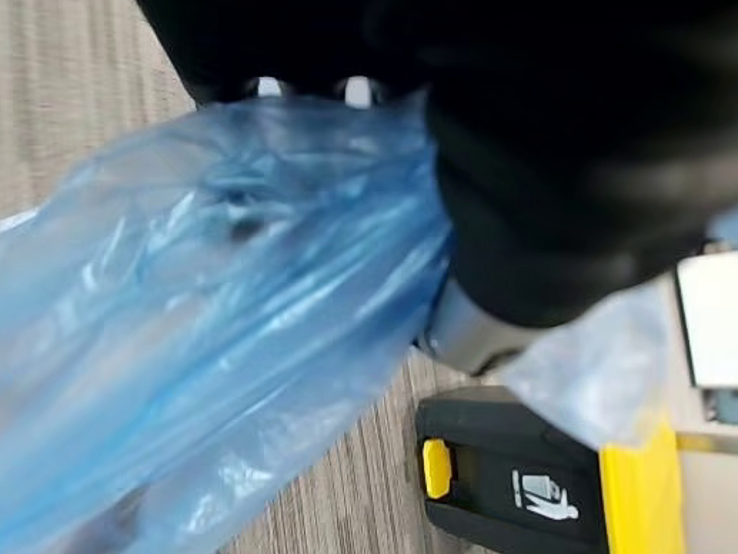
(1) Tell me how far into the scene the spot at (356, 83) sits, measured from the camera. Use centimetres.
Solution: 11.4 cm.
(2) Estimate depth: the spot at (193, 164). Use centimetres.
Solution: The camera is 10.8 cm from the spot at (193, 164).
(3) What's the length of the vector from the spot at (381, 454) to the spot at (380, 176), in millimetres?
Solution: approx 850 mm
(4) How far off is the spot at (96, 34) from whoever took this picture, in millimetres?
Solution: It's roughly 598 mm from the lens.
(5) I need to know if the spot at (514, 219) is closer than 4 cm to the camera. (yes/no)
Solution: no
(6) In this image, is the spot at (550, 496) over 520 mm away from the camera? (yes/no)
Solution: yes
